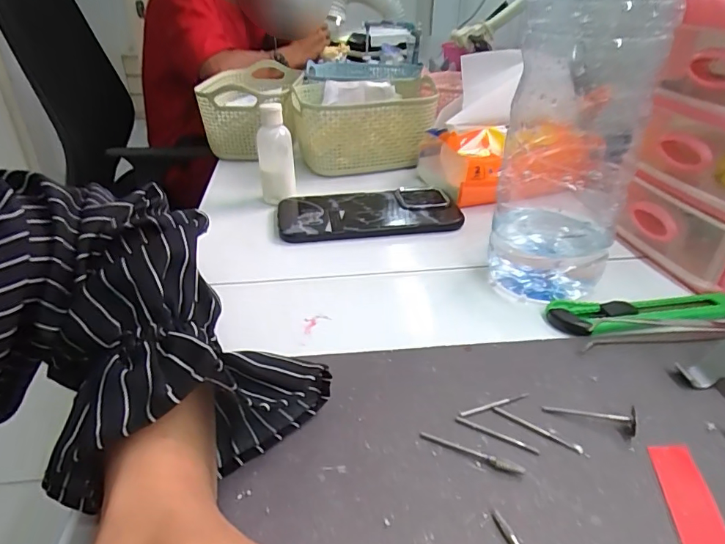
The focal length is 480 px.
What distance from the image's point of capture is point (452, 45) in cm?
103.1

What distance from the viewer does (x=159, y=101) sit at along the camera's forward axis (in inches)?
43.91

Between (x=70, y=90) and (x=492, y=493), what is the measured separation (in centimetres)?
146.3

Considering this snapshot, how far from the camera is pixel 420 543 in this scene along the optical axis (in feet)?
0.66

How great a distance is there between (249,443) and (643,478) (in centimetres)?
19.0

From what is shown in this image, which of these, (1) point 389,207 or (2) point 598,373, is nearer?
(2) point 598,373

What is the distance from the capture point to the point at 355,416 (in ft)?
0.84

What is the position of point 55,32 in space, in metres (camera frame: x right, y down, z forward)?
(-0.755, -0.589, 1.189)

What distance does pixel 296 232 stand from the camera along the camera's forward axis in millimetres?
424

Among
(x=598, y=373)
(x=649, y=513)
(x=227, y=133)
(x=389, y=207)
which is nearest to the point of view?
(x=649, y=513)

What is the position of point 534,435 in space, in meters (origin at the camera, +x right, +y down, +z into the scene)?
(0.088, 0.084, 0.244)

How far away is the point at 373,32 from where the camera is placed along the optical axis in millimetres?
1132

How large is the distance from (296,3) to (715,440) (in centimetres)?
136.2

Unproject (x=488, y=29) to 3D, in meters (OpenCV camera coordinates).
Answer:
(0.256, -0.490, 0.967)

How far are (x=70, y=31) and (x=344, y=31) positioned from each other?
676mm

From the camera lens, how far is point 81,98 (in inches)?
50.75

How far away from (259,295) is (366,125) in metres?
0.25

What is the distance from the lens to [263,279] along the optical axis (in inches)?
14.87

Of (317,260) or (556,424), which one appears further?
(317,260)

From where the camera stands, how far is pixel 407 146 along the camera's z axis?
0.56m

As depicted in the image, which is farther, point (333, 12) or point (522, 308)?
point (333, 12)

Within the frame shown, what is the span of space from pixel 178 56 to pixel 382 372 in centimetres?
95.4

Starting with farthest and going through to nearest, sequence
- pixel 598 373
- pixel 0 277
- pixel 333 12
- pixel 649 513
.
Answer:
pixel 333 12, pixel 598 373, pixel 0 277, pixel 649 513
